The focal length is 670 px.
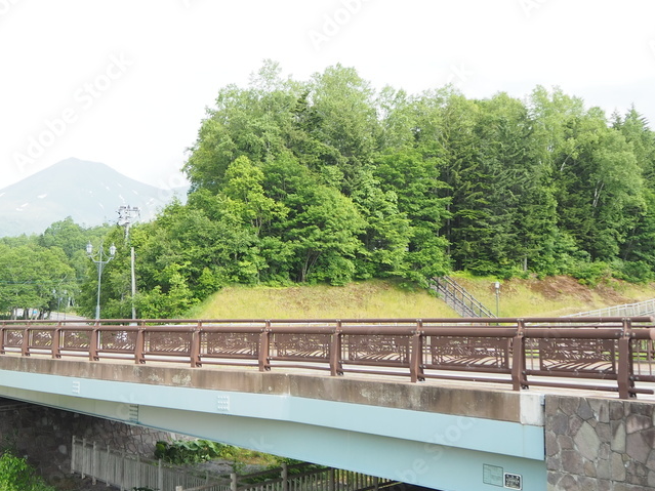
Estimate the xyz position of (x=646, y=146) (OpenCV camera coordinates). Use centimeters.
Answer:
(3376, -1065, 7226)

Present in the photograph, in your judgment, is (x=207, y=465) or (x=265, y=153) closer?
(x=207, y=465)

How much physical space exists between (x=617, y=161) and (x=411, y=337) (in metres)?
52.7

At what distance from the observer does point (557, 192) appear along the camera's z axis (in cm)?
5656

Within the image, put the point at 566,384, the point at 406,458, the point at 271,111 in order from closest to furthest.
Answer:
1. the point at 566,384
2. the point at 406,458
3. the point at 271,111

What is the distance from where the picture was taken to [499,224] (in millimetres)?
51225

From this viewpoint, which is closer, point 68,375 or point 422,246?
point 68,375

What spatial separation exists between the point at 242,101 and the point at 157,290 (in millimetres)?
17782

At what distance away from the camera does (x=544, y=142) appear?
195 ft

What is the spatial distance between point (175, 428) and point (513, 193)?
44.3m

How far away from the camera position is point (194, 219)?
124 feet

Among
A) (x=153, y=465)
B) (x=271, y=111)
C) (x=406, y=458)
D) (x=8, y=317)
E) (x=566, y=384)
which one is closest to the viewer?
(x=566, y=384)

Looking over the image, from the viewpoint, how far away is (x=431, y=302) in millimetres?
44754

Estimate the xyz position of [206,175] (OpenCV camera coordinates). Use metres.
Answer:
(-8.51, -4.92, 46.61)

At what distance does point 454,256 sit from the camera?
170ft

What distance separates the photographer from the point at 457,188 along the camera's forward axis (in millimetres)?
52635

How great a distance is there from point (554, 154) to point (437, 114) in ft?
41.1

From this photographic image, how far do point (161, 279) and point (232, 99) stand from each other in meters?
16.8

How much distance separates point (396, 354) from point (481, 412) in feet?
5.76

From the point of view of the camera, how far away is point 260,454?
2553cm

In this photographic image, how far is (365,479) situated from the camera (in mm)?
18872

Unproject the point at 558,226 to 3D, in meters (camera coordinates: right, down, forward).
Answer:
(19.13, -1.70, 56.80)

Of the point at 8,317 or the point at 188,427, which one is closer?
the point at 188,427
